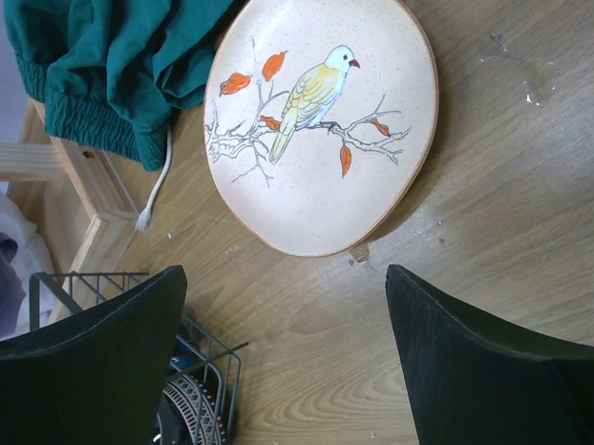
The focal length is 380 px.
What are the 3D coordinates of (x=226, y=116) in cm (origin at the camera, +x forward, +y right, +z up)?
(32.7, -6.1, 9.2)

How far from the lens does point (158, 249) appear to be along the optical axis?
1.463ft

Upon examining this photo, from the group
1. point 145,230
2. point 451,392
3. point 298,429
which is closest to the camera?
point 451,392

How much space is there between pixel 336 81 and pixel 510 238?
6.07 inches

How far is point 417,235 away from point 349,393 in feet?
0.477

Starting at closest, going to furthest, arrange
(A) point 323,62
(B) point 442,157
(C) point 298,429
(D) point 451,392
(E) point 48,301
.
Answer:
(D) point 451,392 → (B) point 442,157 → (A) point 323,62 → (C) point 298,429 → (E) point 48,301

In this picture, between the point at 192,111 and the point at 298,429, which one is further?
the point at 192,111

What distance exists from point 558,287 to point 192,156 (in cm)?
33.0

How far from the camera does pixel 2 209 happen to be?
58.3cm

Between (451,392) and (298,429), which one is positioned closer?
(451,392)

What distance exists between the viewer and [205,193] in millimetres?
382

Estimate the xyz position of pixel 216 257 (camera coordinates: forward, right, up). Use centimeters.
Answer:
(38.3, -8.2, -3.5)

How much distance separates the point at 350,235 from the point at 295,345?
0.130 metres

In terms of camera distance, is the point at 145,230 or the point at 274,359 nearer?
the point at 274,359

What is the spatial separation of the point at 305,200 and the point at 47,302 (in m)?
0.524

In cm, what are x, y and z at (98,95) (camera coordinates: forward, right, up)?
(39.0, -20.7, 13.2)

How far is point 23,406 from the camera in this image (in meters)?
0.063

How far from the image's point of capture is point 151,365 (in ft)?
0.373

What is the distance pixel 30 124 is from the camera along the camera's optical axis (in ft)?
1.707

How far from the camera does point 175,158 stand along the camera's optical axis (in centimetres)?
40.5

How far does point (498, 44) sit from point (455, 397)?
208mm

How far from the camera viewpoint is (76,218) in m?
0.561

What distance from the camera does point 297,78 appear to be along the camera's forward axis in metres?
0.286
